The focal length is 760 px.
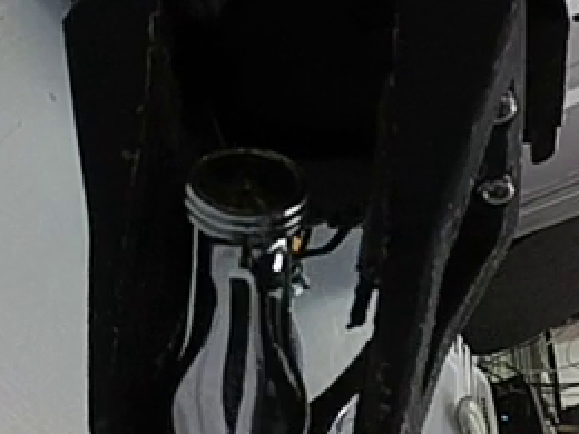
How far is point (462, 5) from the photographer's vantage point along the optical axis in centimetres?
11.3

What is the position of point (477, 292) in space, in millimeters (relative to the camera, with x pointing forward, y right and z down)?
(142, 36, 15)

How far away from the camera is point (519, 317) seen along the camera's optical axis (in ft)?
5.254

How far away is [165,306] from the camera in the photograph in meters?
0.108

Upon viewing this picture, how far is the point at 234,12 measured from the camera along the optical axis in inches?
5.06

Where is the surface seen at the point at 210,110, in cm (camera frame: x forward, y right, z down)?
(14.7, -1.6, -2.1)

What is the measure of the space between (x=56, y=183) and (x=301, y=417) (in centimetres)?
37.4

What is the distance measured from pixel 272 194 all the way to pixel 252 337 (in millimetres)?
19

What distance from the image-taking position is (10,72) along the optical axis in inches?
17.05

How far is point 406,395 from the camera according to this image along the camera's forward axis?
0.322ft

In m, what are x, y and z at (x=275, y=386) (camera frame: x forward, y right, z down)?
(0.097, -0.002, 0.022)

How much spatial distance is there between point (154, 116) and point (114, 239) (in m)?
0.021

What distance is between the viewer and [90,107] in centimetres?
11.9

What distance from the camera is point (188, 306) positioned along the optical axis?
0.109 metres

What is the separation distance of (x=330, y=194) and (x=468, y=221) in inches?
1.27

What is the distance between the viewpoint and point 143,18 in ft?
0.405

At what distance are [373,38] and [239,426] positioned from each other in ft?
0.233
